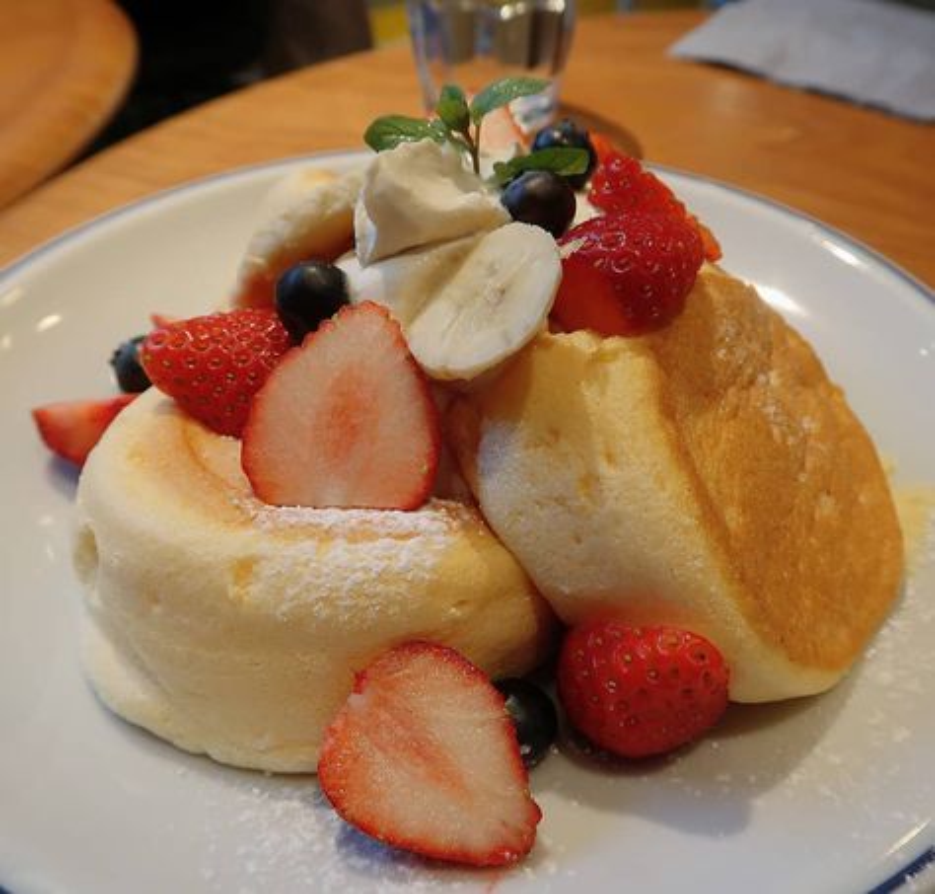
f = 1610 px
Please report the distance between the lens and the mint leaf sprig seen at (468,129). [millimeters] approx. 320 millimeters
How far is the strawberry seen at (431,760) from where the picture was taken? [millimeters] approx. 277 millimeters
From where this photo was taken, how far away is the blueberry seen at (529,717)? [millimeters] approx. 290 millimeters
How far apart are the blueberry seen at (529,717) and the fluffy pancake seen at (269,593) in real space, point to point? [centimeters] approx. 5 centimeters
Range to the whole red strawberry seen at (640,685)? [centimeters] approx. 28 centimeters
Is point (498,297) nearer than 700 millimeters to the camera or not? yes
